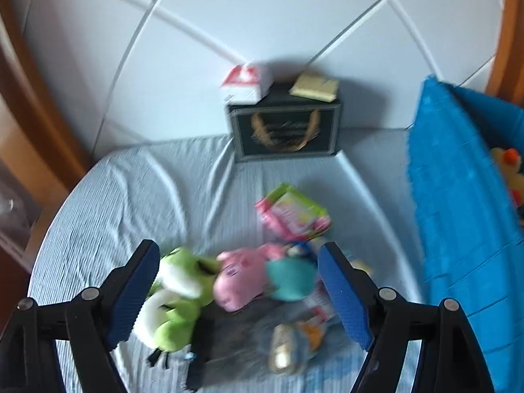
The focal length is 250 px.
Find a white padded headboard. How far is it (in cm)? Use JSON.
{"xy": [237, 7], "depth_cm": 48.3}
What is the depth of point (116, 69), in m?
0.606
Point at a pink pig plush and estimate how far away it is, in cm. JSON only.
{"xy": [241, 275], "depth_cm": 36.9}
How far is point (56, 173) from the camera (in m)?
0.749
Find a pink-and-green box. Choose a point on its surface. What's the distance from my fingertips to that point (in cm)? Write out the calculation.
Where the fingertips would meet: at (236, 242), depth ≈ 13.1 cm
Pink-and-green box: at (293, 216), depth ≈ 51.4 cm
Forward = object depth - fingertip depth = 51.4 - 13.1 = 38.3 cm
Right of the fingertips ≈ 12.2 cm
Down from the fingertips ≈ 4.7 cm
Straight-line distance = √(forward² + right² + down²) = √(38.3² + 12.2² + 4.7²) = 40.5 cm
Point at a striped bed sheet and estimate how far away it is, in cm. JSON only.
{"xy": [125, 196], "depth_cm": 66.3}
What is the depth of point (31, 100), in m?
0.555
